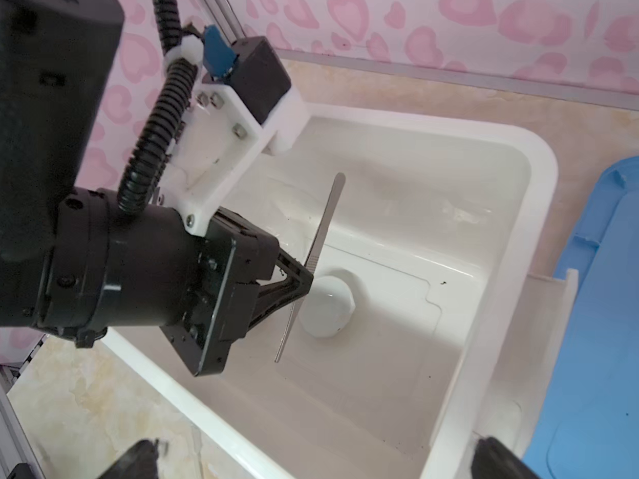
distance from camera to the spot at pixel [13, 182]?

The spot at pixel [13, 182] appears at a camera distance of 9.0 centimetres.

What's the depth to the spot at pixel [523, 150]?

From the lens, the spot at pixel [523, 150] is about 20.6 centimetres away.

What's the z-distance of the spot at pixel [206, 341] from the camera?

From the lens, the spot at pixel [206, 341] is about 15.1 centimetres away.

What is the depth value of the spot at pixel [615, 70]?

The depth of the spot at pixel [615, 70] is 39.0 centimetres.

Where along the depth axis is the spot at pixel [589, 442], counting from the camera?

Looking through the camera, the spot at pixel [589, 442] is about 26.2 centimetres away.

